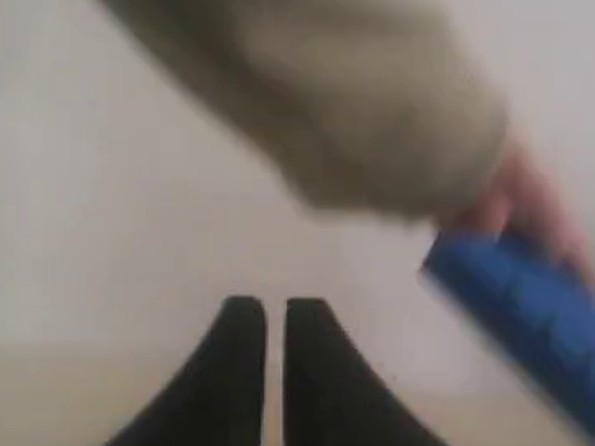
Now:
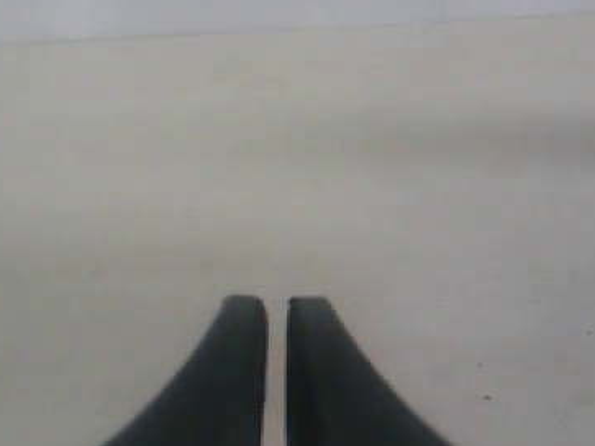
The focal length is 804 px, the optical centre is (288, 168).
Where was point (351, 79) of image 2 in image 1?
hidden
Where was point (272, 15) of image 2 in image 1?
hidden
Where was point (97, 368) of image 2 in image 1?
out of view
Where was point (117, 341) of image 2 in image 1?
out of view
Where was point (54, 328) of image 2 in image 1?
out of view
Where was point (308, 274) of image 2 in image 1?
out of view
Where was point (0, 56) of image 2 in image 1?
out of view
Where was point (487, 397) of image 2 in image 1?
out of view
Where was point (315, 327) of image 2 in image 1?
on the gripper
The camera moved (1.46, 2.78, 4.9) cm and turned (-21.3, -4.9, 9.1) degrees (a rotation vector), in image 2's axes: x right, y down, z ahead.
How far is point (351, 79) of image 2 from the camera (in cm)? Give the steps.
Same point in image 1: hidden, so can't triangulate
Depth ≈ 59.4 cm
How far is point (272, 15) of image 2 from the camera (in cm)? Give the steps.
Same point in image 1: hidden, so can't triangulate
Depth ≈ 66.1 cm
